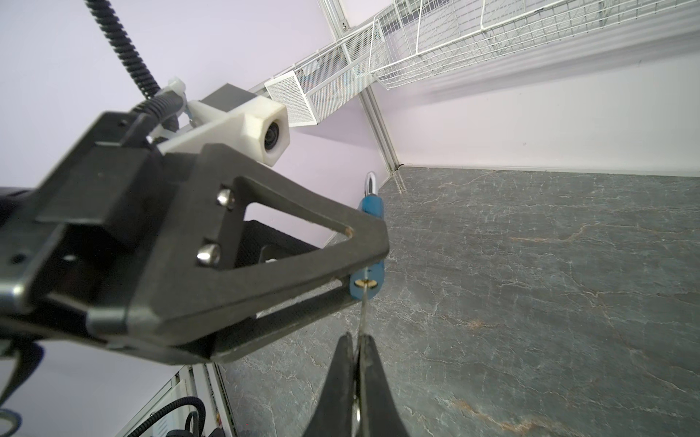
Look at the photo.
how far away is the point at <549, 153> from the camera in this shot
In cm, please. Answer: 52.8 cm
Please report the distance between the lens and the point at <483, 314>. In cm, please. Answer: 36.4 cm
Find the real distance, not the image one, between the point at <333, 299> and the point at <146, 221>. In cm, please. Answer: 8.4 cm
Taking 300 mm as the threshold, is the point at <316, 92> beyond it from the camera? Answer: yes
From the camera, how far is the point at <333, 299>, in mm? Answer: 127 mm
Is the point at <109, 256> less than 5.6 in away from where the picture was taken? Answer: yes
